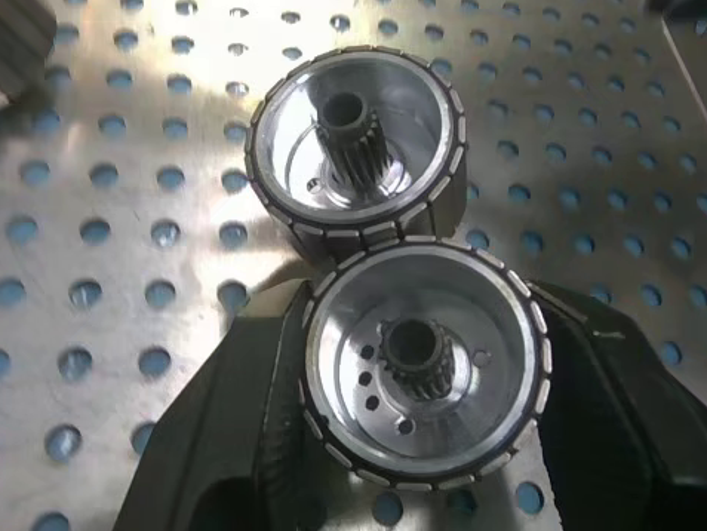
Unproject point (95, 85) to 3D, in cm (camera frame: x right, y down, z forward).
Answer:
(-6.5, -4.5, 14.3)

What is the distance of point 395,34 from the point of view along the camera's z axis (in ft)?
0.565

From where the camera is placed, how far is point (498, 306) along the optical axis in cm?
9.1

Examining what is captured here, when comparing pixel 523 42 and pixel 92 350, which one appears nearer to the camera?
pixel 92 350

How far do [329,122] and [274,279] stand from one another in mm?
41

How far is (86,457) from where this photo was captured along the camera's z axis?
106mm

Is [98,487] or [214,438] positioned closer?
[214,438]

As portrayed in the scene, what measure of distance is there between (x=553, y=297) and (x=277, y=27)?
0.373 ft

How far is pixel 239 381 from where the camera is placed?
7.8 cm

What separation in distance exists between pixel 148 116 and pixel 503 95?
0.099m

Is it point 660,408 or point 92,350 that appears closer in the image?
point 660,408

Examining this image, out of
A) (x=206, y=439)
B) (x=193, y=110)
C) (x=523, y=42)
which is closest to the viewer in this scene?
(x=206, y=439)

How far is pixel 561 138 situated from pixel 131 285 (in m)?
0.121

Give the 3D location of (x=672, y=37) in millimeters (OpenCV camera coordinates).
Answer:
(111, -79, 197)

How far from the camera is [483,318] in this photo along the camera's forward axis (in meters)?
0.095

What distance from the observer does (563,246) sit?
0.146 meters

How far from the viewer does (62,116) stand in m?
0.137

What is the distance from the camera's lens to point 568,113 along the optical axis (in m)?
0.170

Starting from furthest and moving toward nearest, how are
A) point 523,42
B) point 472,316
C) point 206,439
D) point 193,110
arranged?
point 523,42 > point 193,110 > point 472,316 > point 206,439

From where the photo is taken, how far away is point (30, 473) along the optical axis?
0.103m

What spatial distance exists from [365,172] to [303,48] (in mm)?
76

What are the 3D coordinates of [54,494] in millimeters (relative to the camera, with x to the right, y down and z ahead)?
(-52, 40, 102)

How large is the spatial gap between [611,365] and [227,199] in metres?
0.091
